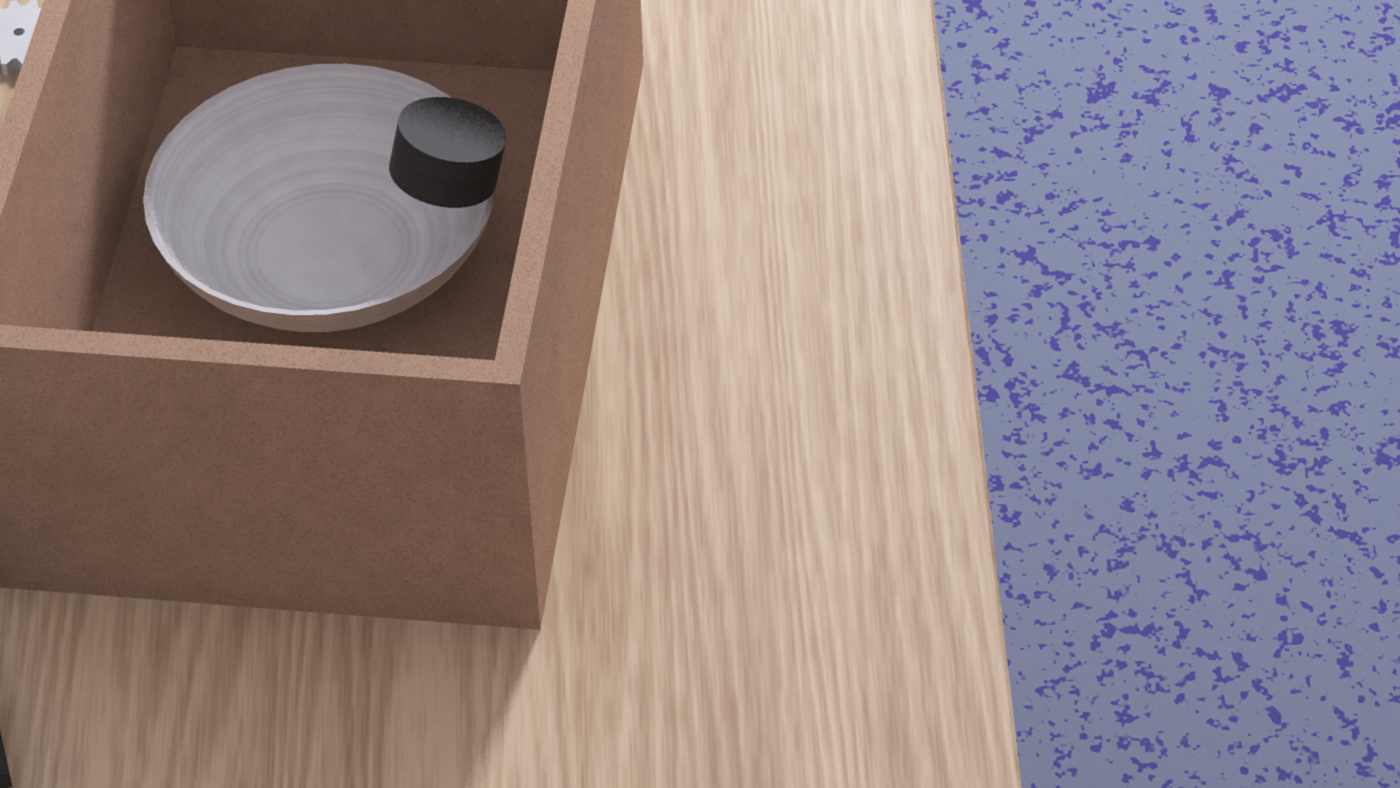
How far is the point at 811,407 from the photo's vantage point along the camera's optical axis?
6.269ft

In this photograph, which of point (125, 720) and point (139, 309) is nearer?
point (125, 720)

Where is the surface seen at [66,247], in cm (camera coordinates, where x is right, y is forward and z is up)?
(-30.3, 189.0, 7.0)

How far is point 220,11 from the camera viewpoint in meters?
2.063

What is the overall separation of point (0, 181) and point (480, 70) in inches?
13.98

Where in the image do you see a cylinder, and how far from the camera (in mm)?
(447, 152), 1905 mm

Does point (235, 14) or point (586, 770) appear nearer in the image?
point (586, 770)

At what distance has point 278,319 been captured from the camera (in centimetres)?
189.5

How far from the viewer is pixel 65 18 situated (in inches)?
73.15

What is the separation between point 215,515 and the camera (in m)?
1.788

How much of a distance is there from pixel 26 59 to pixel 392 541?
287 mm

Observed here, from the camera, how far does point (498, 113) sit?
6.716 ft

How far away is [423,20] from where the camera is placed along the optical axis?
2.051 metres

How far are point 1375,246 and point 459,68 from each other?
1068 millimetres

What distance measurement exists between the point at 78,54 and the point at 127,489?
0.234 meters

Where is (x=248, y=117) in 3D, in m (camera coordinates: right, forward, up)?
(-0.229, 2.001, 0.140)

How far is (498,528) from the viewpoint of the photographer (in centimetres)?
177.1

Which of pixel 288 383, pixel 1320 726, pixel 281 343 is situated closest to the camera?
pixel 288 383
